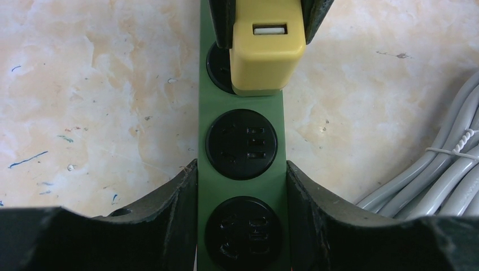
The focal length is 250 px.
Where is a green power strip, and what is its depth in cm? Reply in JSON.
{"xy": [218, 188], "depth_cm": 12.2}
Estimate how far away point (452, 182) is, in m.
0.121
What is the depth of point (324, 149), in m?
0.158
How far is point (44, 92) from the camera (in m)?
0.163
